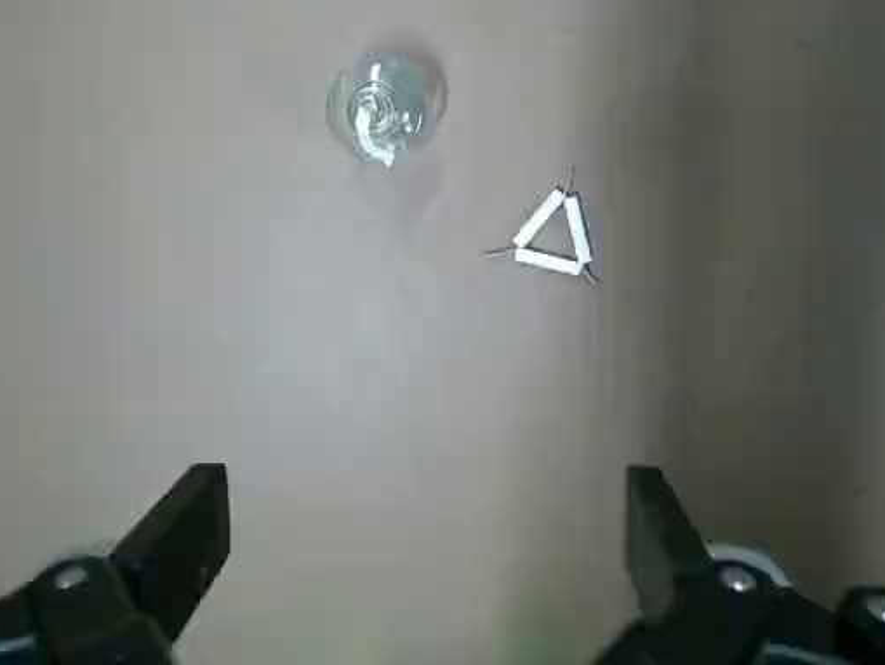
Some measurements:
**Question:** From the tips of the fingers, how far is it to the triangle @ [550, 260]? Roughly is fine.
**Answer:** 0.42 m

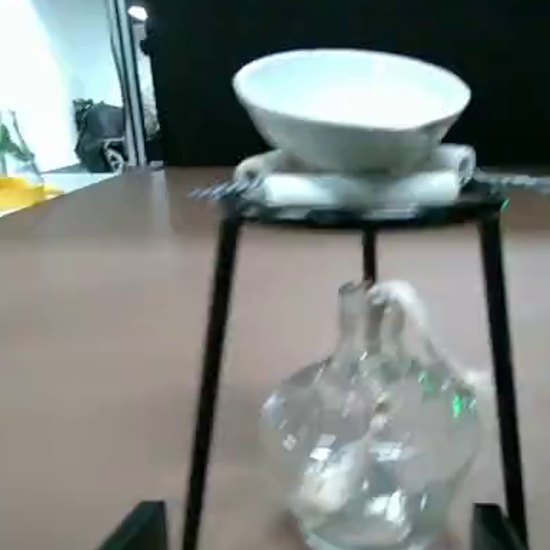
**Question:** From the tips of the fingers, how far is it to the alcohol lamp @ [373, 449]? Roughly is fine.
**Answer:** 0.03 m

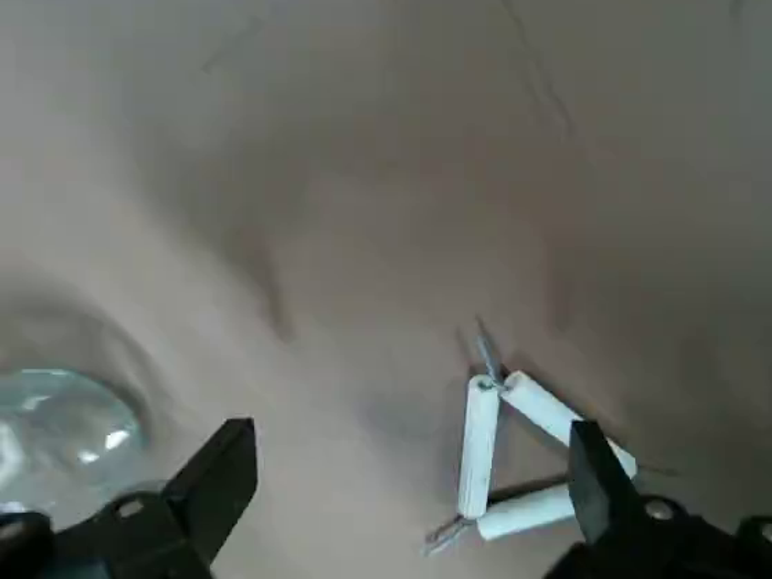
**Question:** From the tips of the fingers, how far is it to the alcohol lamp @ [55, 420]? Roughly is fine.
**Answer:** 0.14 m

